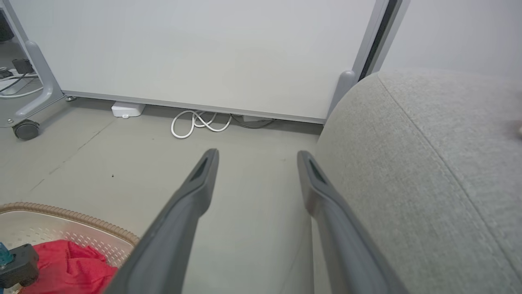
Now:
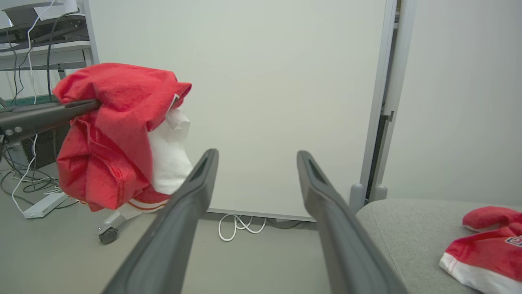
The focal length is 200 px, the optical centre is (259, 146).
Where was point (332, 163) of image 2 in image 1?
[321, 37]
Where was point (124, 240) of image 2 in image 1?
[50, 137]
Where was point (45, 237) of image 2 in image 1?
out of view
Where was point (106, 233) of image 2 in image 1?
[21, 126]
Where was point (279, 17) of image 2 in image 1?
out of view
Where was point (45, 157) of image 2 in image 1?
out of view
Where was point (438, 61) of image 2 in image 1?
out of view
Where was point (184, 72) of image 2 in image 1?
out of view
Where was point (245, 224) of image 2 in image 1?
[205, 122]
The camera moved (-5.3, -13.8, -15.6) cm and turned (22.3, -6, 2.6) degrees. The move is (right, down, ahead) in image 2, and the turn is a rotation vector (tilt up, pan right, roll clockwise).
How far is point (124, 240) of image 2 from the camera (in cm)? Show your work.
Match in image 1: (50, 137)
Lens distortion: too large to triangulate
Depth by eye ≈ 78.6 cm
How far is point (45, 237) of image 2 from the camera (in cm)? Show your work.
Match in image 1: out of view, so can't triangulate
Depth by eye ≈ 79.3 cm
